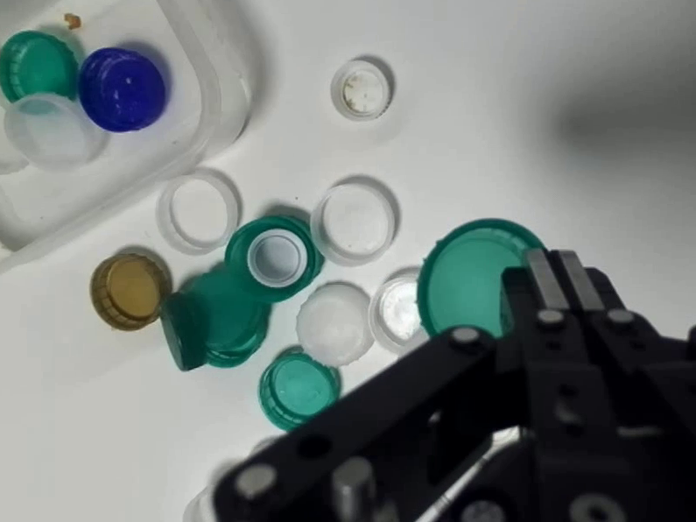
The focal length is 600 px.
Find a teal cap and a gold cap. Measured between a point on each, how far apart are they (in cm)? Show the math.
Teal cap: pixel (298, 392), depth ≈ 31.0 cm
Gold cap: pixel (130, 288), depth ≈ 31.7 cm
Difference across the image ≈ 10.5 cm
Depth difference = 31.7 - 31.0 = 0.7 cm
Distance = √(difference across the image² + depth difference²) = √(10.5² + 0.7²) = 10.5 cm
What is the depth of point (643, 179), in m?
0.273
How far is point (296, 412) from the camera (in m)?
0.313
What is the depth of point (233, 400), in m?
0.323
